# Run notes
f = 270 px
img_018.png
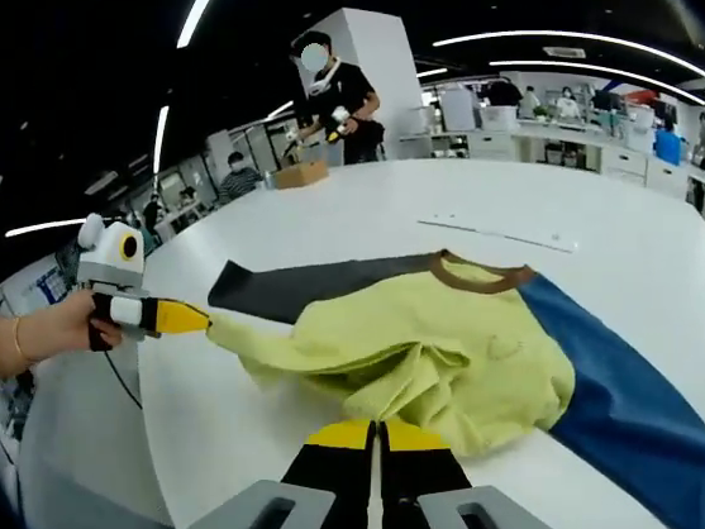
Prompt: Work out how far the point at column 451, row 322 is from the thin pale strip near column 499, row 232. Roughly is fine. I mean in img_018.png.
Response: 226 millimetres

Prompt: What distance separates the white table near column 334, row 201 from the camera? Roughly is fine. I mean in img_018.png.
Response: 791 millimetres

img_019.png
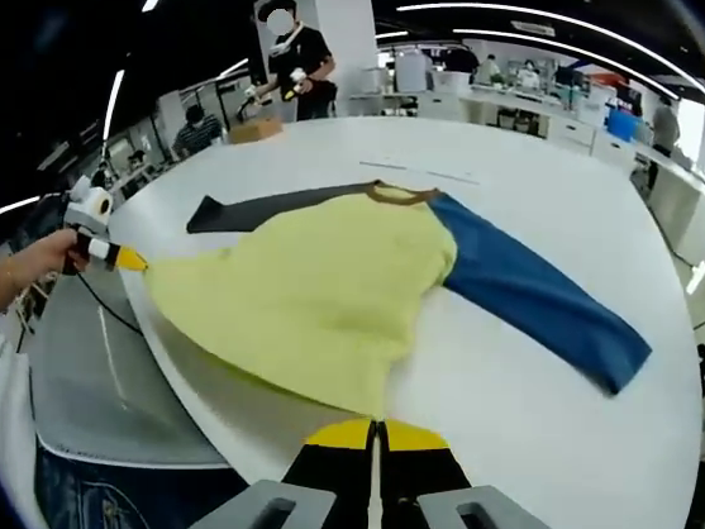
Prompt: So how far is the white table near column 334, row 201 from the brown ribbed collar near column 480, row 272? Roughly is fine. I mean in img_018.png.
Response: 566 millimetres

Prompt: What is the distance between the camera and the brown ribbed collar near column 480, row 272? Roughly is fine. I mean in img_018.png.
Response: 303 millimetres

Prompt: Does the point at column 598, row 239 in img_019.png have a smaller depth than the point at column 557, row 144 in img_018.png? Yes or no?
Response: Yes

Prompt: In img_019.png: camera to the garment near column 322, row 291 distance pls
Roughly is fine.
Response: 293 millimetres

